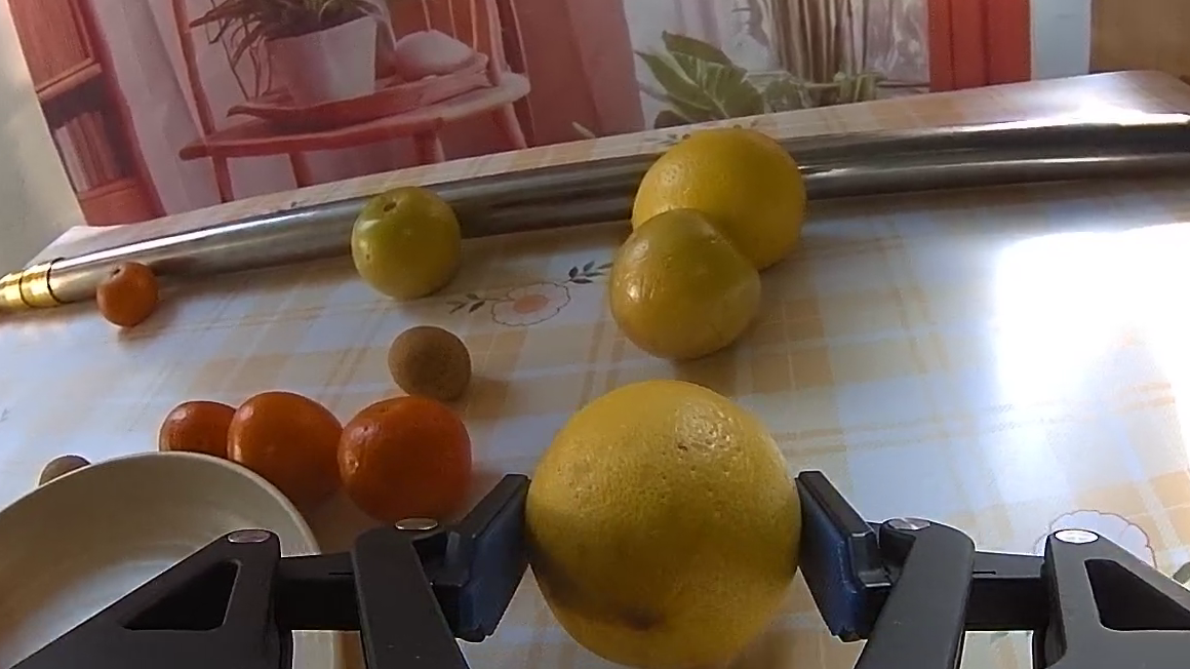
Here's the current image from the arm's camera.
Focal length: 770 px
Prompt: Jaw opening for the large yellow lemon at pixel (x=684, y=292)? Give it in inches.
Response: 1.8 in

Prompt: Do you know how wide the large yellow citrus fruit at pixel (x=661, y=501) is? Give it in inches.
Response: 1.7 in

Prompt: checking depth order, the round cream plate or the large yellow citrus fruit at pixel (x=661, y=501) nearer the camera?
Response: the large yellow citrus fruit

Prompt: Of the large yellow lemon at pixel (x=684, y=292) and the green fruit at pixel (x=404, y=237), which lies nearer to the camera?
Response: the large yellow lemon

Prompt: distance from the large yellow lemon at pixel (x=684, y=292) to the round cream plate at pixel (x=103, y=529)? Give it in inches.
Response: 8.1 in

